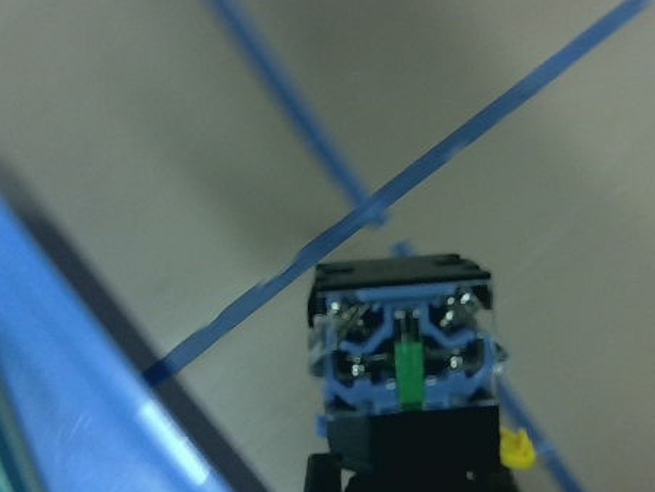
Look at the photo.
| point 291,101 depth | 334 mm |
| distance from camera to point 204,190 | 331 mm |
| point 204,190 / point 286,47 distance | 81 mm |
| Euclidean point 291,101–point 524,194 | 128 mm |
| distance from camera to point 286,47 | 333 mm |
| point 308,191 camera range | 335 mm |
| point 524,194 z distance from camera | 345 mm |
